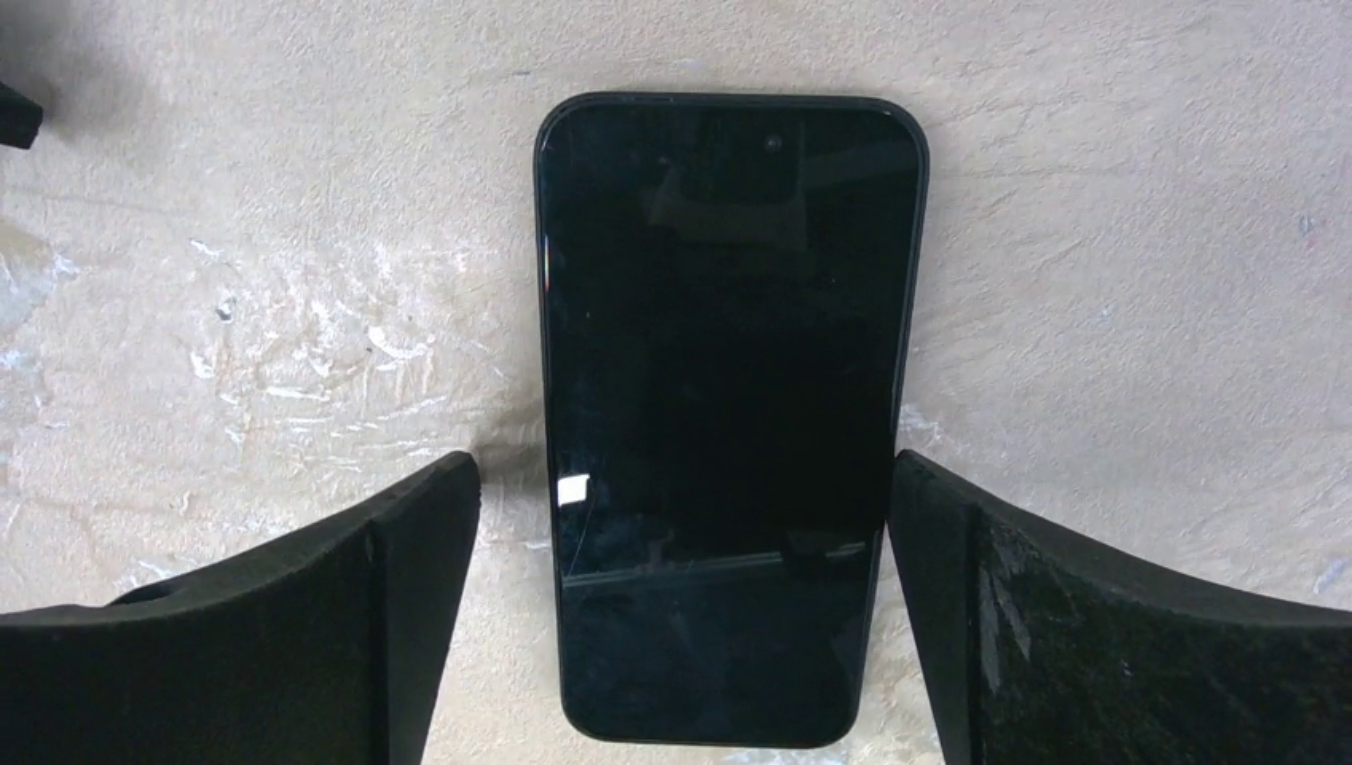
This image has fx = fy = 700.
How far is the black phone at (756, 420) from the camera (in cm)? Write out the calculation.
Real size: about 7.3 cm
Edge pixels: (545, 415), (897, 424)
Size in the image = sqrt((897 - 545)^2 + (424 - 415)^2) = 352 px
Distance = focal length * real size / size in the image = 700 * 7.3 / 352 = 14.5 cm
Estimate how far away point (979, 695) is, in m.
0.10
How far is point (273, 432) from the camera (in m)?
0.15
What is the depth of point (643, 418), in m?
0.14
